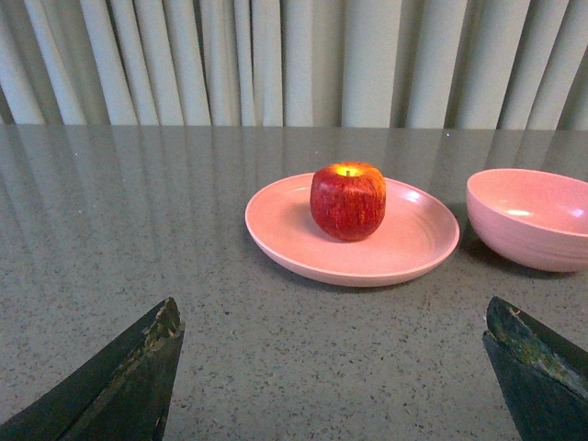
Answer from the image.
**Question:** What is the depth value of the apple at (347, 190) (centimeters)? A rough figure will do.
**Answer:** 31 cm.

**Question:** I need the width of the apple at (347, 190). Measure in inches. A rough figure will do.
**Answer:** 3 in.

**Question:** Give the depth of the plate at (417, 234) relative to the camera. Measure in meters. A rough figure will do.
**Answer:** 0.35 m.

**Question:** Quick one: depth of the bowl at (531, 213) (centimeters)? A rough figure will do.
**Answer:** 38 cm.

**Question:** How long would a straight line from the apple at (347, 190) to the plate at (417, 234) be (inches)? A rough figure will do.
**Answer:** 4 in.

